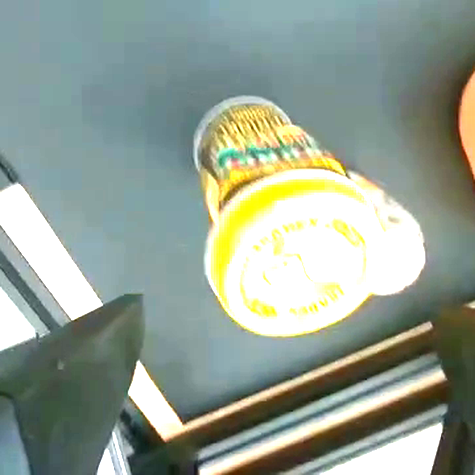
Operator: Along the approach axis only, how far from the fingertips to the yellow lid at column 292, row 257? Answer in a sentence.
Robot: Along the tool axis, the yellow lid at column 292, row 257 sits beyond the tool tip by 0.010 m.
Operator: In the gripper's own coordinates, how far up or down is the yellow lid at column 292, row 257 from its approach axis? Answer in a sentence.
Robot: Looking through the wrist camera, the vertical separation between the gripper's forward line and the yellow lid at column 292, row 257 is 0.011 m up.
